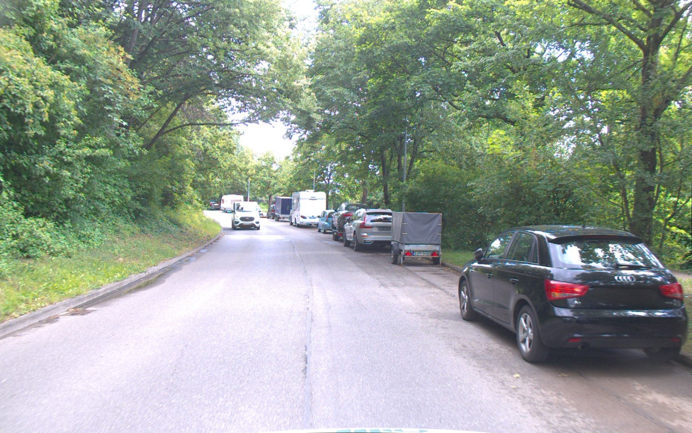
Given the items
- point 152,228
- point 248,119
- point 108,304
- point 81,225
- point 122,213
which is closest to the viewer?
point 108,304

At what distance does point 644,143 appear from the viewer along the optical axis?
989 cm

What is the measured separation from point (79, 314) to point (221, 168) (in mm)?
31308

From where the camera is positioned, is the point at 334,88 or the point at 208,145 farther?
the point at 208,145

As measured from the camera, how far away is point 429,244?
17.4 m

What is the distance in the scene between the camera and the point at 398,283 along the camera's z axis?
1303cm

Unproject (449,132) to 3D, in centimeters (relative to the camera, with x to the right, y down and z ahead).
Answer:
(548, -425, 3240)

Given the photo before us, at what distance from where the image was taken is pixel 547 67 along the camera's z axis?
34.4 ft

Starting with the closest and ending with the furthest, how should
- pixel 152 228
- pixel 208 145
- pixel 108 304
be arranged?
pixel 108 304 < pixel 152 228 < pixel 208 145

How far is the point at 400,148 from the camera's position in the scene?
29.1 metres

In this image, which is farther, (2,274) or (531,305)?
(2,274)

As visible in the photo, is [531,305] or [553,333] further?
[531,305]

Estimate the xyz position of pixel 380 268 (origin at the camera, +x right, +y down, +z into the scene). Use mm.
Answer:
(826, 1482, 16433)

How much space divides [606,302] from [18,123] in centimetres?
1029

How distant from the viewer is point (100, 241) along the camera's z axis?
14652mm

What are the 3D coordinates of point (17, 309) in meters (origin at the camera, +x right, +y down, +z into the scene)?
(-4.48, 1.24, 7.82)

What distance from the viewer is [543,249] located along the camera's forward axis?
6.56 metres

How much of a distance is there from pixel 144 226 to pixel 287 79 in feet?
24.7

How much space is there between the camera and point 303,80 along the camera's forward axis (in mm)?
20395

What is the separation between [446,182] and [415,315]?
14983 mm

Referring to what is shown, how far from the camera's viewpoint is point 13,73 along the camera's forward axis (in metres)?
8.84

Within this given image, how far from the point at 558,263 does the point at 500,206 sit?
8.53m

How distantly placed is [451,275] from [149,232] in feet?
37.8
